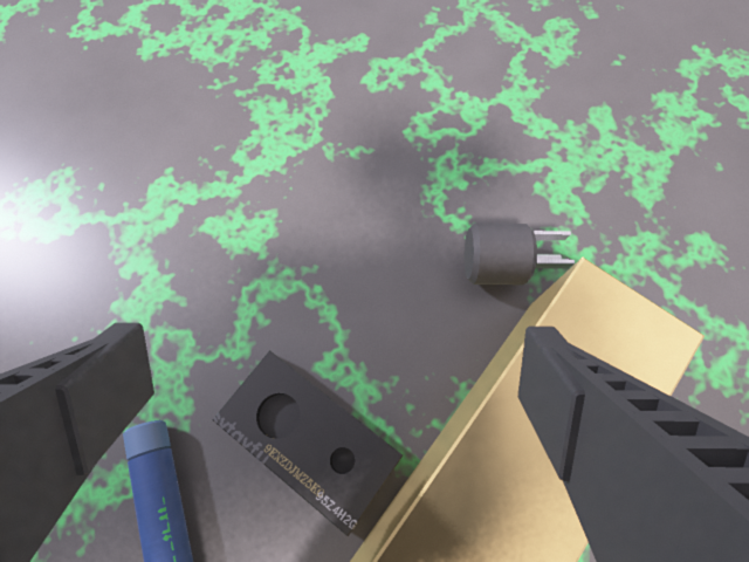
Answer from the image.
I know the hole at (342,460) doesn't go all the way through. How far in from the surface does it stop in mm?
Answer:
7mm
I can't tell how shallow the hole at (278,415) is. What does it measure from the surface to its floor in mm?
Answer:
5mm
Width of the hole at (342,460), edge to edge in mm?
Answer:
9mm
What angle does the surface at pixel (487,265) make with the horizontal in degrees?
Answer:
44°
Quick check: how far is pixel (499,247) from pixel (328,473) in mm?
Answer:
109mm
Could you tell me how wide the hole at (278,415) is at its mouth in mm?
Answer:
17mm
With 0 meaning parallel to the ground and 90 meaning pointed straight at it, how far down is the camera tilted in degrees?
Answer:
71°
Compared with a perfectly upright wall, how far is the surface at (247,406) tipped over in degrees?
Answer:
90°
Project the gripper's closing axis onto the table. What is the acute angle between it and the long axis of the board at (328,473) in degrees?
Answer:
36°
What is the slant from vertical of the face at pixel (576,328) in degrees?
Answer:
90°
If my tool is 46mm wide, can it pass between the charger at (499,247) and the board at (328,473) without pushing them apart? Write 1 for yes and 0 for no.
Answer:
1
